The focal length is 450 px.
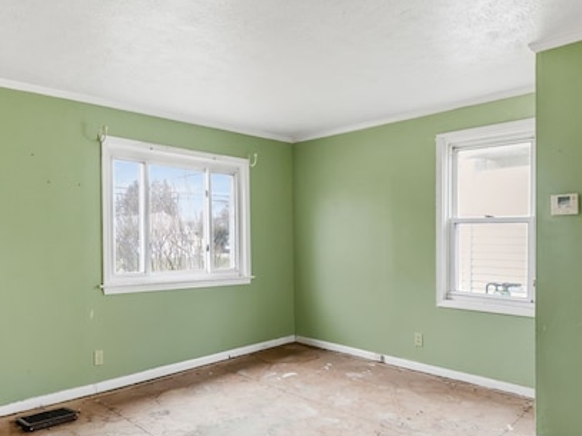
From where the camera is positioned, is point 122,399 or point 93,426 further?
point 122,399

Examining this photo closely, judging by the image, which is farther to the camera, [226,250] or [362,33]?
[226,250]

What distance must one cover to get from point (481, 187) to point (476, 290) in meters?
0.89

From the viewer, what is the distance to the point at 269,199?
5.10 metres

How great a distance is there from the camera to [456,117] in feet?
13.7

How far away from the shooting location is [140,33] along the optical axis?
96.1 inches

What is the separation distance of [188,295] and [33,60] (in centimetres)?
238

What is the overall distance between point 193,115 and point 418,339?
2938 millimetres

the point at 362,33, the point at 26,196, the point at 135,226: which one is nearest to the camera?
the point at 362,33

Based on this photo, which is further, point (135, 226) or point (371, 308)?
point (371, 308)

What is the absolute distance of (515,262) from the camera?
3.95 meters

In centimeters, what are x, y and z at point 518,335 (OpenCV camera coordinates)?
(176, 93, 383)

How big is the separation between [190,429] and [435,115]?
3316mm

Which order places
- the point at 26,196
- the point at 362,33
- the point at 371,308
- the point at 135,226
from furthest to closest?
1. the point at 371,308
2. the point at 135,226
3. the point at 26,196
4. the point at 362,33

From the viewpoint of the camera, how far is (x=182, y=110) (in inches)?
157

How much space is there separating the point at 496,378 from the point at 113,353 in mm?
3158

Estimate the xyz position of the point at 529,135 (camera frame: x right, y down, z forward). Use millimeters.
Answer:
(1831, -640, 3860)

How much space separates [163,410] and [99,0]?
105 inches

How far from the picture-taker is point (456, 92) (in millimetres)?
3828

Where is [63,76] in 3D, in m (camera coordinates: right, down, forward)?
(-1.60, -1.00, 3.03)

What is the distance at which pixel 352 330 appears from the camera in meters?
4.81

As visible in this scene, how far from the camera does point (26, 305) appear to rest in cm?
309

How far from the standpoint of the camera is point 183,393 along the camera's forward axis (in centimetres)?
354
